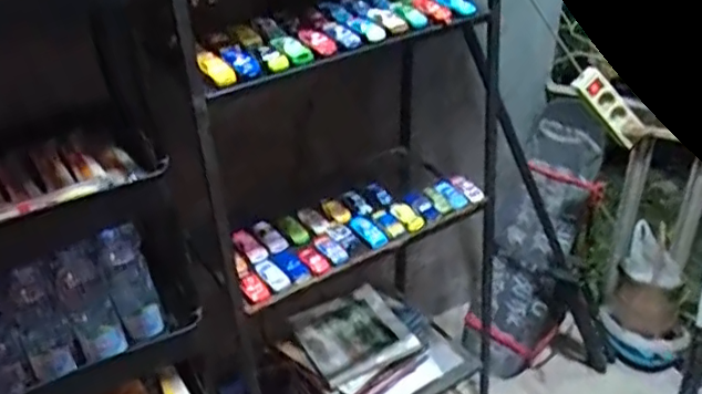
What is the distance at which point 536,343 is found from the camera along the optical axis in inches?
67.16

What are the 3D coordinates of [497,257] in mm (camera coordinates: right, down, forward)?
(367, 151, 1680)

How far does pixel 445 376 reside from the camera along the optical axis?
1495 millimetres

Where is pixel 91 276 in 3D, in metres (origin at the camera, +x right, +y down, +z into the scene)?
(-0.396, 0.121, 1.023)

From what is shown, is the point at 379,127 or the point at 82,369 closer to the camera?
the point at 82,369

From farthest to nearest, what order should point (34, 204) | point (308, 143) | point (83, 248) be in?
1. point (308, 143)
2. point (83, 248)
3. point (34, 204)

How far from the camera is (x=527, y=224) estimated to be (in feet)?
5.485

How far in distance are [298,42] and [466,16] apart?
0.995 ft

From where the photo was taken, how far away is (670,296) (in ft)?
5.581

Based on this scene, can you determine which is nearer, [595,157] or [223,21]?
[223,21]

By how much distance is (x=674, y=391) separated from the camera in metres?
1.617

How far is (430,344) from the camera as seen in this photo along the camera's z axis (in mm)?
1548

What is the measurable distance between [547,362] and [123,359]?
113.1cm

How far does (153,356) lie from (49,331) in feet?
0.508

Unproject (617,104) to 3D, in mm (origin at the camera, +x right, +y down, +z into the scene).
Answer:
(534, -185, 1345)

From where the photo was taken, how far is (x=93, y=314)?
1007 millimetres

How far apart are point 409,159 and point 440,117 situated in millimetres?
123

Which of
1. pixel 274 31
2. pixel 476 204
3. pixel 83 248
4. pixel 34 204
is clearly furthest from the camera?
pixel 476 204

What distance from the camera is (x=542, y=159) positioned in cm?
172.8

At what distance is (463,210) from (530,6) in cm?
51.8

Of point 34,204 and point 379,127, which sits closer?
point 34,204

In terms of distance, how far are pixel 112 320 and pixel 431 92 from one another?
80.3cm

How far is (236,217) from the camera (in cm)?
146.8
